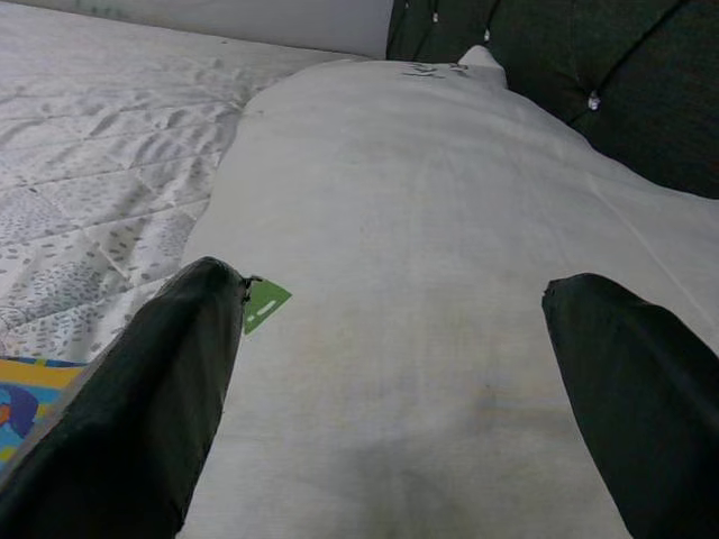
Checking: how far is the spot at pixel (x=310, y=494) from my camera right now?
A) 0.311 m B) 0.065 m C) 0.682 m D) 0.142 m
D) 0.142 m
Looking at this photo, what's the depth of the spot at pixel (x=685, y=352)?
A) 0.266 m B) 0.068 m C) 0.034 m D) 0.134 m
B) 0.068 m
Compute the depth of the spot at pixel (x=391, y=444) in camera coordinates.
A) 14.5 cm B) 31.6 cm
A) 14.5 cm
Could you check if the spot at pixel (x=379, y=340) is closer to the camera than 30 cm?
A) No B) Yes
B) Yes
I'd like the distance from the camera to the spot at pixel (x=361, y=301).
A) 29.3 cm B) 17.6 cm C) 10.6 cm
B) 17.6 cm
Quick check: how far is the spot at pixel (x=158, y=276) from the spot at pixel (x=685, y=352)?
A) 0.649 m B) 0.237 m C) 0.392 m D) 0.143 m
C) 0.392 m
